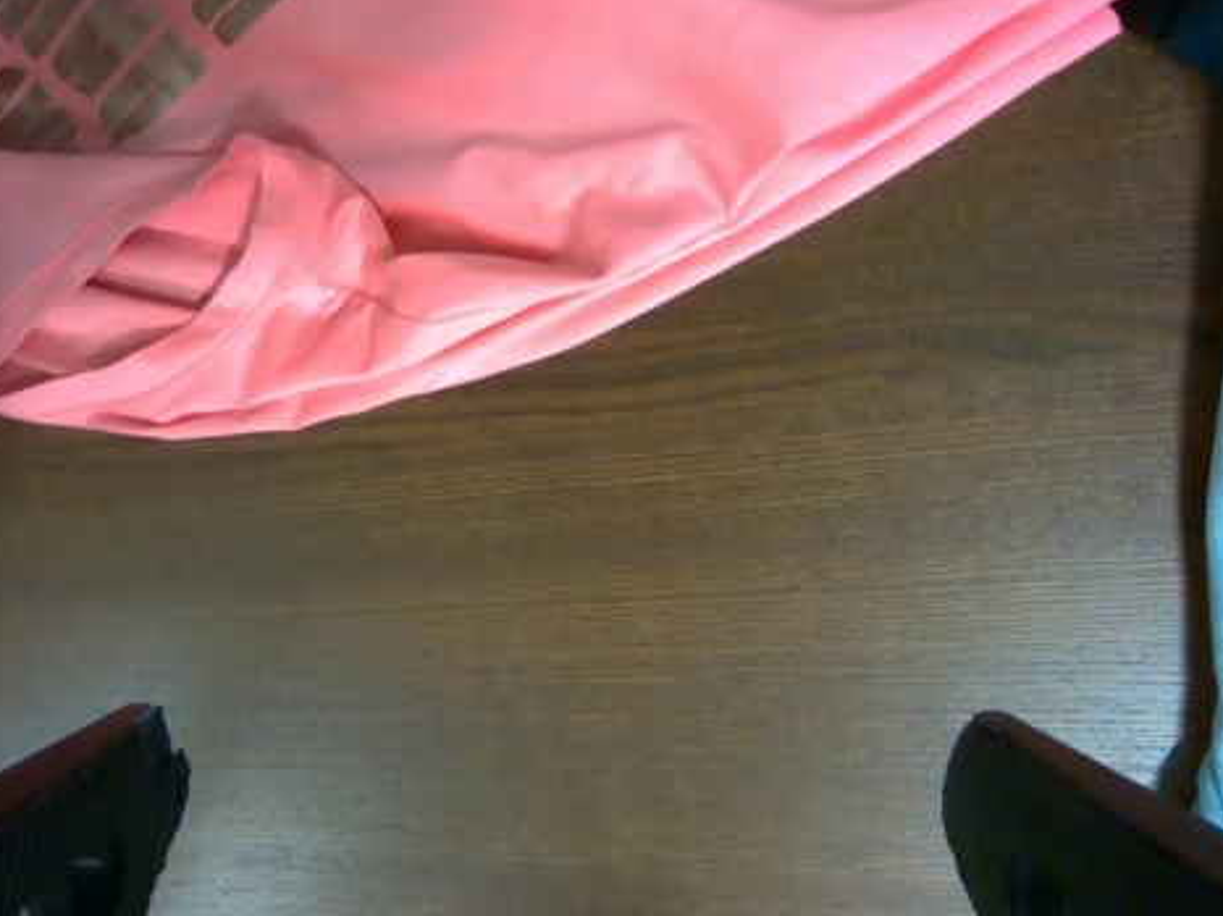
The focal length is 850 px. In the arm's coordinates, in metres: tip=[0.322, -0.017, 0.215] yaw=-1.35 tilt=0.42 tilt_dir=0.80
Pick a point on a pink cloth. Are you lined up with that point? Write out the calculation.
Pink cloth: at (316, 190)
Where the gripper would land: (710, 492)
Offset right in the image ≈ -0.140 m
Offset up in the image ≈ 0.107 m
Image right, in the arm's axes = (cos(yaw), sin(yaw)) = (cos(-1.35), sin(-1.35)) = (0.219, -0.976)
Image up, in the arm's axes = (-sin(yaw), cos(yaw)) = (0.976, 0.219)
Move = offset right * image right + offset up * image up = -0.140 * (0.219, -0.976) + 0.107 * (0.976, 0.219) = (0.074, 0.160) m
Target = tip + move = (0.322, -0.017) + (0.074, 0.160) = (0.396, 0.143) m
Length of the move = sqrt(0.074^2 + 0.160^2) = 0.176 m
Lined up (within 0.02 m)? 0.176 >= 0.02, so no
